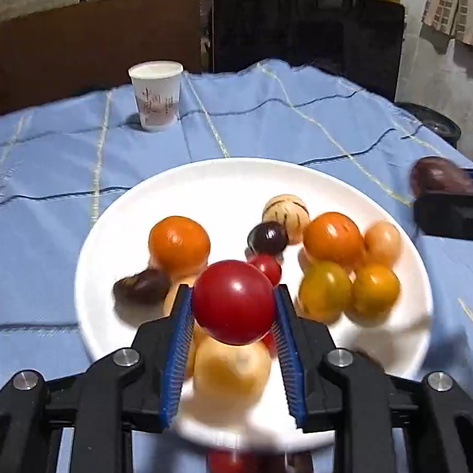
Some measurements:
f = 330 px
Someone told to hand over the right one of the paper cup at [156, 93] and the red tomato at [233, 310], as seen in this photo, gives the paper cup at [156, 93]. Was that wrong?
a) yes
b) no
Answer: a
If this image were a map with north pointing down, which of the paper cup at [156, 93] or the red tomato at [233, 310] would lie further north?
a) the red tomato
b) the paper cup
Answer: a
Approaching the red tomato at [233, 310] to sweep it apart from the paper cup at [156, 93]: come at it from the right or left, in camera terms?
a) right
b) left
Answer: b
